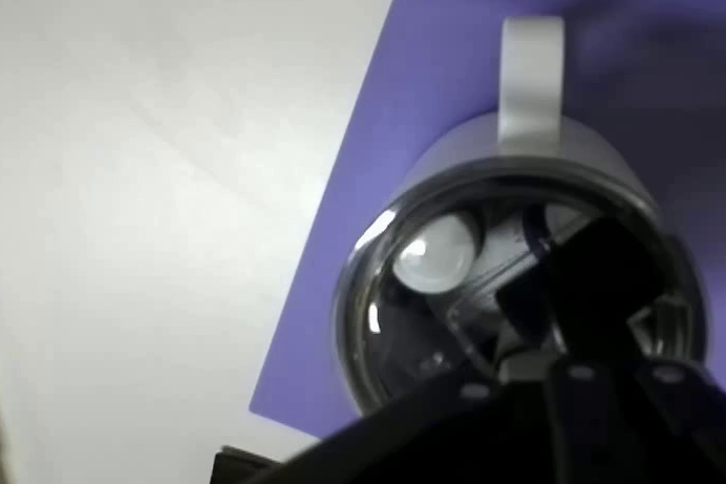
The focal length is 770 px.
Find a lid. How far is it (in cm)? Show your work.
Pixel: (497, 231)
Edge pixels: (337, 299), (681, 246)
Span in the image = sqrt((681 - 337)^2 + (299 - 246)^2) = 348 px
Real span ≈ 7.7 cm
Distance = focal length * real span / span in the image = 770 * 7.7 / 348 = 17.0 cm
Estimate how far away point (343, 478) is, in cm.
9.9
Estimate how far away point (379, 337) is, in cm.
18.0
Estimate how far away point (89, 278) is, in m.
0.292
